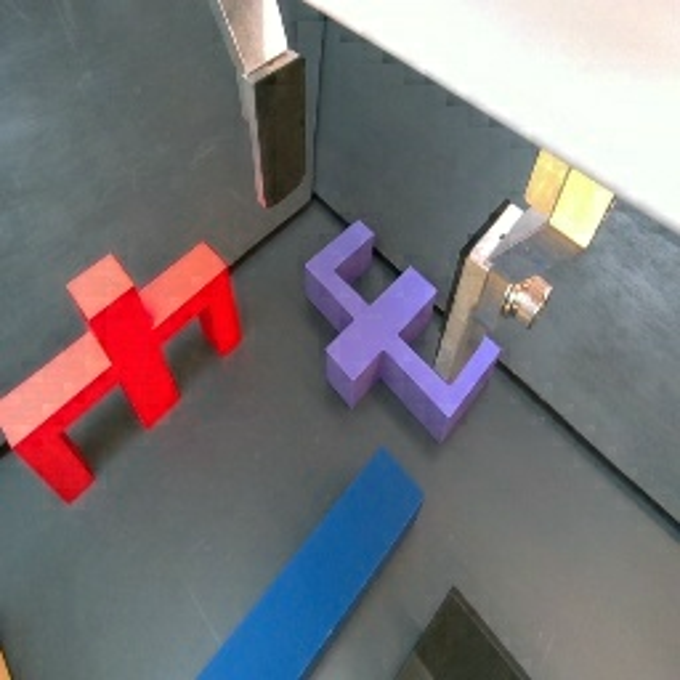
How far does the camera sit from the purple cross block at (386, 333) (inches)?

12.8 in.

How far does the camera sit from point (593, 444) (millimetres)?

306 mm from the camera.

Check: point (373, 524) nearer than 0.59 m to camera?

Yes

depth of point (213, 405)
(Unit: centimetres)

Roughly 32.8 cm from the viewpoint.

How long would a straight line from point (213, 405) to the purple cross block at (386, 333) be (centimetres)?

14.2 cm or so.

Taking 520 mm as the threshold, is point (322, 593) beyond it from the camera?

No

